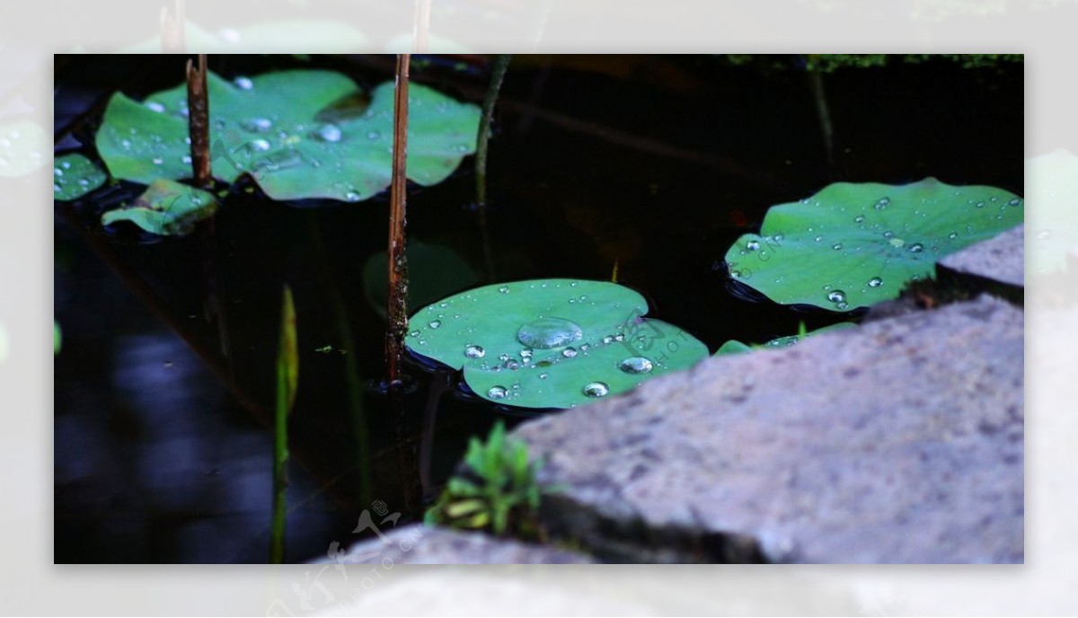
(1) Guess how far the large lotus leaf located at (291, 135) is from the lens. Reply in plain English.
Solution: 5.3 feet, roughly.
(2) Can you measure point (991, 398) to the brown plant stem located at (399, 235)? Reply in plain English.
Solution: About 1.4 feet, straight-line.
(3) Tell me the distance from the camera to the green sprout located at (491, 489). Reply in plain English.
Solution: 3.2 feet or so.
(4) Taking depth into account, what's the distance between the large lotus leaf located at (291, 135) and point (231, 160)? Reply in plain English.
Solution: roughly 0.2 feet
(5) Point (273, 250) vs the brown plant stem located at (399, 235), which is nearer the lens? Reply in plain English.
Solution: Pretty sure it's the brown plant stem located at (399, 235).
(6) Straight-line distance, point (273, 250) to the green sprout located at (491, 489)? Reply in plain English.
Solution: Somewhere around 1.9 feet.
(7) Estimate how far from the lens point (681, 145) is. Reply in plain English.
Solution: It's 5.4 feet away.
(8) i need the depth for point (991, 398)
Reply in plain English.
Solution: The depth is 3.4 feet.
